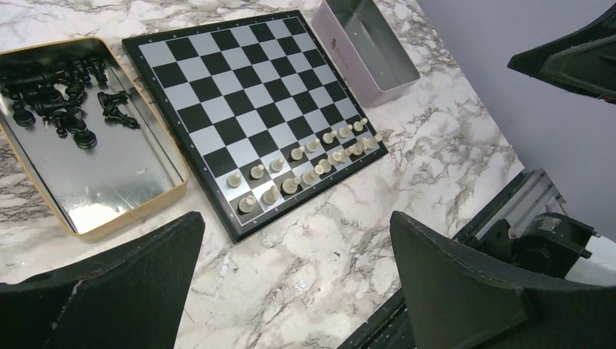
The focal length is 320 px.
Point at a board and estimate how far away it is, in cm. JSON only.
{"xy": [247, 86], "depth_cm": 43.1}
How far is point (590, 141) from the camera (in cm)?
61.5
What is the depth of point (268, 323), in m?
0.359
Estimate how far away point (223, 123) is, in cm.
39.8
